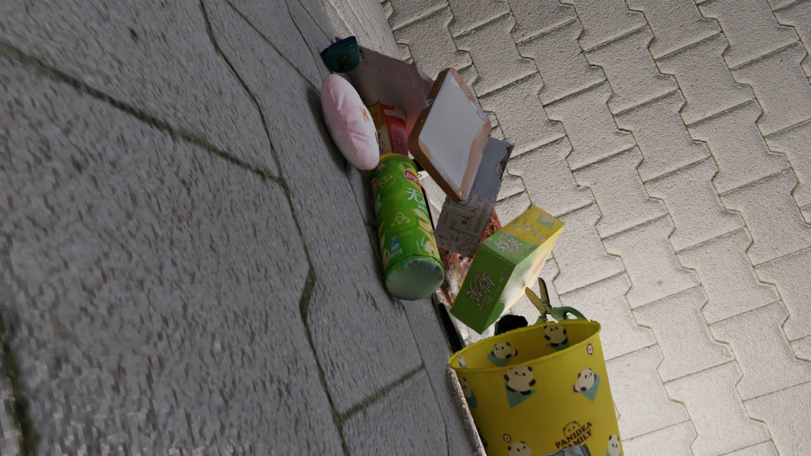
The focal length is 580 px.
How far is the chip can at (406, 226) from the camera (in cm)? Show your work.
Edges: (392, 153), (416, 300)
Actual size across the view: about 18.9 cm
Size in pixels = sqrt((416 - 392)^2 + (300 - 153)^2) = 149 px
Distance = focal length * actual size / size in pixels = 580 * 18.9 / 149 = 73.6 cm
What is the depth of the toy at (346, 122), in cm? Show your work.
Edges: (327, 76), (373, 168)
Actual size across the view: about 12.9 cm
Size in pixels = sqrt((373 - 327)^2 + (168 - 76)^2) = 103 px
Distance = focal length * actual size / size in pixels = 580 * 12.9 / 103 = 72.6 cm
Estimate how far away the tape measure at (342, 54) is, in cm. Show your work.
Edges: (324, 64), (360, 46)
Actual size across the view: about 5.9 cm
Size in pixels = sqrt((360 - 324)^2 + (64 - 46)^2) = 40 px
Distance = focal length * actual size / size in pixels = 580 * 5.9 / 40 = 85.5 cm
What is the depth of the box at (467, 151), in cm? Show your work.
Edges: (447, 68), (473, 255)
Actual size across the view: about 29.8 cm
Size in pixels = sqrt((473 - 447)^2 + (255 - 68)^2) = 189 px
Distance = focal length * actual size / size in pixels = 580 * 29.8 / 189 = 91.4 cm
